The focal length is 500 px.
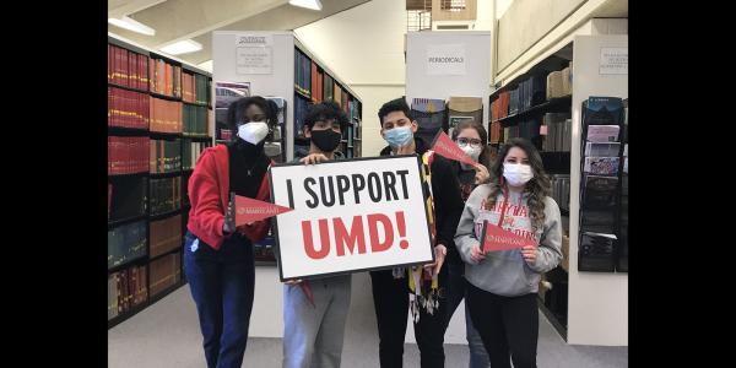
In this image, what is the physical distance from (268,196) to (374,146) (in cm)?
960

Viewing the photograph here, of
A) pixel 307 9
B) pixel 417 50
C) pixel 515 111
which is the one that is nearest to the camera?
pixel 417 50

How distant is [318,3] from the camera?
10.3 meters

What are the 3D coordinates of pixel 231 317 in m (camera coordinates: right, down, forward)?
(-0.62, 0.60, 2.26)

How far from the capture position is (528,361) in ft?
6.59

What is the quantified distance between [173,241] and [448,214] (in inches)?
151

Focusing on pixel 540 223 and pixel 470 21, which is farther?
pixel 470 21

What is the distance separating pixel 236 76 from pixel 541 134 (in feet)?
9.60

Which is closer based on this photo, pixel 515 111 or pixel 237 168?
pixel 237 168

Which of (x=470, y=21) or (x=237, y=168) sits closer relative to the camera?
(x=237, y=168)

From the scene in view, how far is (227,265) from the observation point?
7.40 ft

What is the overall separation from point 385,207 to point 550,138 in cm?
319

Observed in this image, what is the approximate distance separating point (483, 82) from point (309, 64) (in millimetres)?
1639

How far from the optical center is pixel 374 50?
1153 cm

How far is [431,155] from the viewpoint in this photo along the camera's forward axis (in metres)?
2.12

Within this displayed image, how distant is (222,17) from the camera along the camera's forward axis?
862 cm

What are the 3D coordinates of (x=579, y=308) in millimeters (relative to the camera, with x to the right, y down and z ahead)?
(1619, 953, 3828)

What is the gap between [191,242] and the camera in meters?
2.26

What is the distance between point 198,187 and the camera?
2164mm

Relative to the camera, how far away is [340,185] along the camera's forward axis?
1.93m

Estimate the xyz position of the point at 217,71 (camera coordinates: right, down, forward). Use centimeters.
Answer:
(-107, -80, 357)

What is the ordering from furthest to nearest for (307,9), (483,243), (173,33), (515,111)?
1. (307,9)
2. (173,33)
3. (515,111)
4. (483,243)

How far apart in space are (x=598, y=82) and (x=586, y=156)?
1.89 ft
